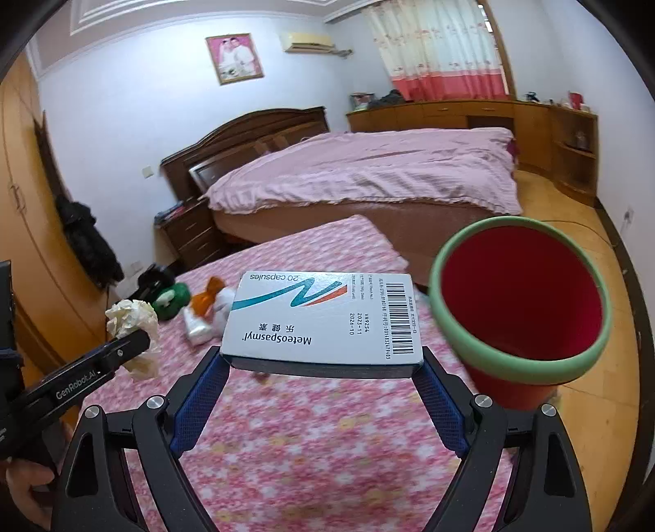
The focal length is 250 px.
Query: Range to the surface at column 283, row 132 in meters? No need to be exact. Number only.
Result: 2.4
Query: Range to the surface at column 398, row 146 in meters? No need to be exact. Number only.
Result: 1.4
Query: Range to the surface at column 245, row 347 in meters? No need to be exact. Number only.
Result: 0.1
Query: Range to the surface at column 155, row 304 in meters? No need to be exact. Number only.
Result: 0.4
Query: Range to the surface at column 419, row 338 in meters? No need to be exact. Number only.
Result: 0.1
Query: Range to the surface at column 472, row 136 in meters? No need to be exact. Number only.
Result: 1.2
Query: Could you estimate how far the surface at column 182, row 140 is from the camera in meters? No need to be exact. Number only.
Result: 1.7
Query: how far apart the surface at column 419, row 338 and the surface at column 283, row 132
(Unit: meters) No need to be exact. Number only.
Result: 2.8
